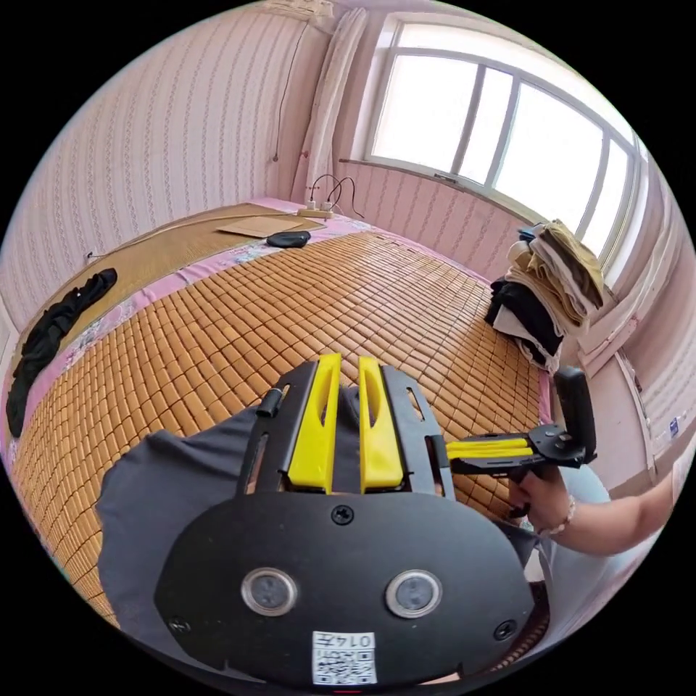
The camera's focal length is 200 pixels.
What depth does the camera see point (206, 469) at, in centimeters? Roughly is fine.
Roughly 20 cm.
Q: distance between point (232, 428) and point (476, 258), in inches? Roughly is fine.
Roughly 66 in.
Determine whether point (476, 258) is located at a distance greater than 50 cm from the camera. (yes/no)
Yes.
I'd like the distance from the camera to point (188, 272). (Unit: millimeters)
Roughly 483 mm.
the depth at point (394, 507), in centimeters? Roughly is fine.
Roughly 5 cm.
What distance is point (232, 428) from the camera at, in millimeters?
Roughly 241 mm.
